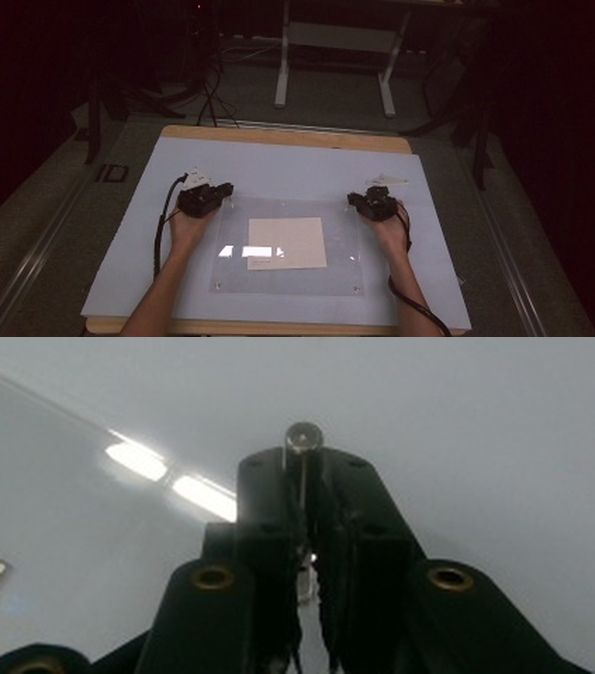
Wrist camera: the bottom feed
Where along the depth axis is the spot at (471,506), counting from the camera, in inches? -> 6.2
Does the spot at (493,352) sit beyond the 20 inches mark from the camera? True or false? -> False
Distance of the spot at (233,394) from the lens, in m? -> 0.179
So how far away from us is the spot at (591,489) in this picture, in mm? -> 159
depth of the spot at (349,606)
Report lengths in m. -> 0.081
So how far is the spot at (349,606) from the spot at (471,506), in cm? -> 8.8
